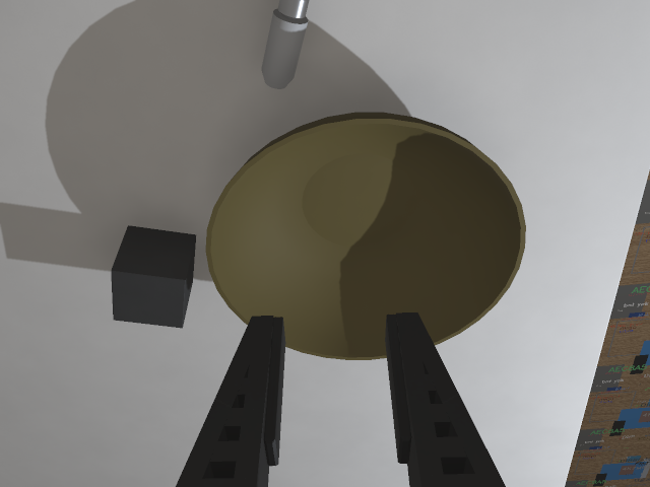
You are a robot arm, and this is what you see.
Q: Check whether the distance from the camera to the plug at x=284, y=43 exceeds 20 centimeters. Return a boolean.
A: True
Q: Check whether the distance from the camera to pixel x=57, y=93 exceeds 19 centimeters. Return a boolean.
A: True
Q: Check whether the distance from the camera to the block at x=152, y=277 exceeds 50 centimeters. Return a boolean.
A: False
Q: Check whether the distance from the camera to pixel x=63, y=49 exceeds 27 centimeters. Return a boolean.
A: True
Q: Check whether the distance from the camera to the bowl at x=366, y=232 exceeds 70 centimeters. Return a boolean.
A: False
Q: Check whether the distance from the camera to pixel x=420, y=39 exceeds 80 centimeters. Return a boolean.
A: False
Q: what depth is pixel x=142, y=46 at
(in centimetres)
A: 34.7 centimeters.
